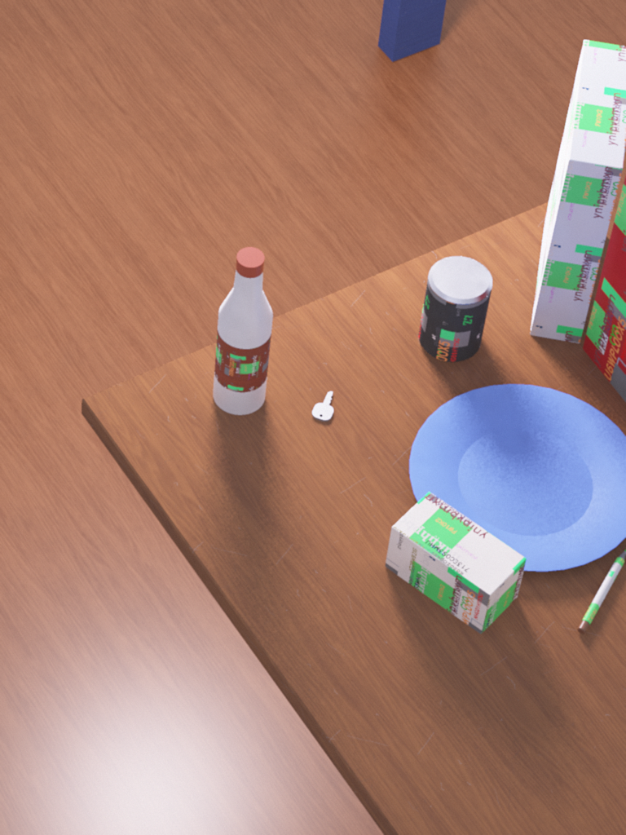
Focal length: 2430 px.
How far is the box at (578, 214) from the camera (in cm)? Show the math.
Actual size ≈ 35.0 cm
Edge pixels: (552, 337), (616, 45)
Size in pixels = √((616 − 552)² + (337 − 45)²) = 299 px
Distance from the camera = focal length × actual size ÷ size in pixels = 2430 × 35.0 ÷ 299 = 284.4 cm
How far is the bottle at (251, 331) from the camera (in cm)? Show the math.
Actual size ≈ 5.8 cm
Edge pixels: (218, 328), (271, 333)
Size in pixels = √((271 − 218)² + (333 − 328)²) = 53 px
Distance from the camera = focal length × actual size ÷ size in pixels = 2430 × 5.8 ÷ 53 = 265.9 cm
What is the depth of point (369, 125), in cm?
441.2
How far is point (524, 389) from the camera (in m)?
2.809
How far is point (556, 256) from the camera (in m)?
2.775
